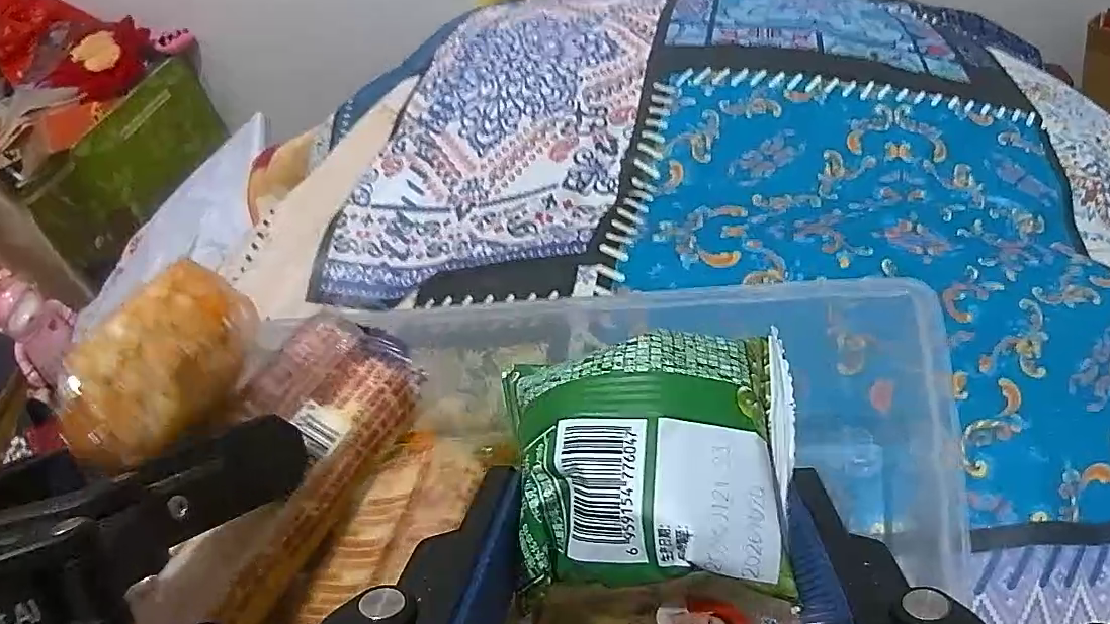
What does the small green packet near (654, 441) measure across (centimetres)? About 4.8 cm
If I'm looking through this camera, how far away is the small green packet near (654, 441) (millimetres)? About 103 mm
